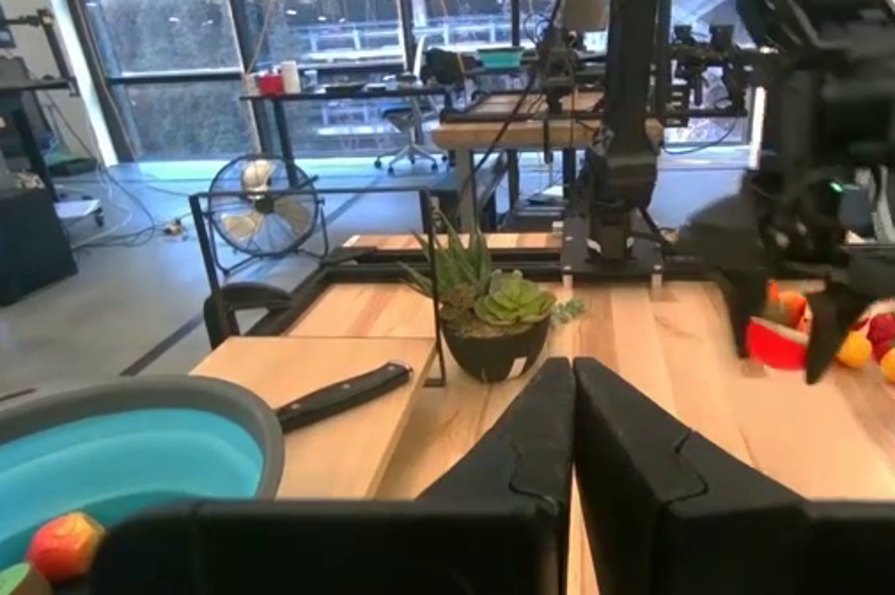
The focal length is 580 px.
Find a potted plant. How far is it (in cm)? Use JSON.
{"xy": [497, 309], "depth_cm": 50.4}
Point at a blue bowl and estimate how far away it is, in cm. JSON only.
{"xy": [107, 450], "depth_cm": 29.9}
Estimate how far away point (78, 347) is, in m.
2.325
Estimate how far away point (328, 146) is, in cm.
393.9
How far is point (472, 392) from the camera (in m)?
0.508
